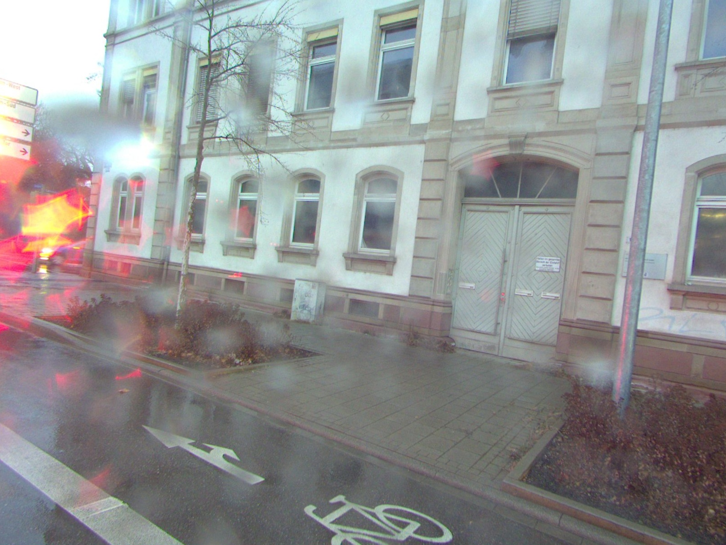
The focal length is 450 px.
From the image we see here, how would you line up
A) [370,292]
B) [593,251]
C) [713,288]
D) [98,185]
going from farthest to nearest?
[98,185] → [370,292] → [593,251] → [713,288]

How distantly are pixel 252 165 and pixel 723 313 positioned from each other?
11904 mm

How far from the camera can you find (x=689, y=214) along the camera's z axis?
726cm

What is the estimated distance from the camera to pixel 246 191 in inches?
557

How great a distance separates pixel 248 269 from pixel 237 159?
10.8 ft

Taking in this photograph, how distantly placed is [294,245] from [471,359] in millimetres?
6215

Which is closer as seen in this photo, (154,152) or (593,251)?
(593,251)

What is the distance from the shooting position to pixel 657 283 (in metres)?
7.36

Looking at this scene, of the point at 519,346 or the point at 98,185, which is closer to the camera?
the point at 519,346

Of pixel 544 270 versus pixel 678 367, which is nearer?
pixel 678 367

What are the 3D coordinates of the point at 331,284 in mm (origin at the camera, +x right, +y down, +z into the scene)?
(-809, 301, 11613)

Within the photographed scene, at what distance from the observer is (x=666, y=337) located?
7269 mm

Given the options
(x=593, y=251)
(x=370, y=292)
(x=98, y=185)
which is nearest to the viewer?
(x=593, y=251)

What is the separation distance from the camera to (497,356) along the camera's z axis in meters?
9.32

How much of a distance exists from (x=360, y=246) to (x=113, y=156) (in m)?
12.0

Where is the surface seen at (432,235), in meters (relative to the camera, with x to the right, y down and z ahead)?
(1.55, -0.80, 9.92)

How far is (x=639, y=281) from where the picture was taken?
25.0ft

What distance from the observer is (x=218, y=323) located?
7804 mm

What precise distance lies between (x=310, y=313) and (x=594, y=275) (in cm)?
656

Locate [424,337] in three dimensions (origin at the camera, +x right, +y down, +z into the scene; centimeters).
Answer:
(137, 138, 977)

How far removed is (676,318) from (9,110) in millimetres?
18382

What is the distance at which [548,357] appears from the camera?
875cm

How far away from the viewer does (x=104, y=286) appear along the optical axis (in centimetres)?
1593
